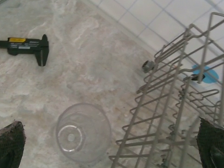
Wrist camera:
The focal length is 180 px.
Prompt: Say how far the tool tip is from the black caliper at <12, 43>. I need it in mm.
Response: About 321 mm.

